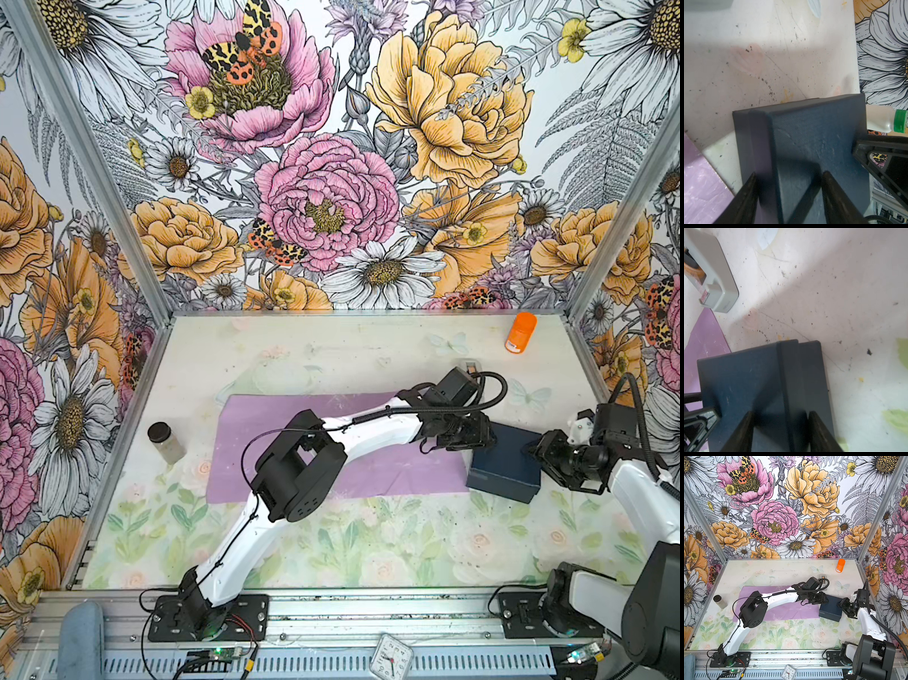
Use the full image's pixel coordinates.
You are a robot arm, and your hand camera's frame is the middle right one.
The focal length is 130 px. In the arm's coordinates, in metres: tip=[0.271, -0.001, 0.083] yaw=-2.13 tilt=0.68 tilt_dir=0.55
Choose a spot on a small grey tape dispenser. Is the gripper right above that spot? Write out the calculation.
Small grey tape dispenser: pixel (706, 270)
Where the gripper would land: (779, 418)
Gap right in the image ~ -0.155 m
Gap up in the image ~ 0.136 m
Image right, in the arm's axes = (cos(yaw), sin(yaw)) = (cos(-2.13), sin(-2.13)) = (-0.531, -0.848)
Image up, in the arm's axes = (-sin(yaw), cos(yaw)) = (0.848, -0.531)
Move = gap right * image right + gap up * image up = -0.155 * (-0.531, -0.848) + 0.136 * (0.848, -0.531) = (0.198, 0.059) m
Target = tip + move = (0.271, -0.001) + (0.198, 0.059) = (0.469, 0.058) m
Distance to move = sqrt(0.198**2 + 0.059**2) = 0.207 m
Lined up (within 0.02 m)? 0.207 >= 0.02, so no
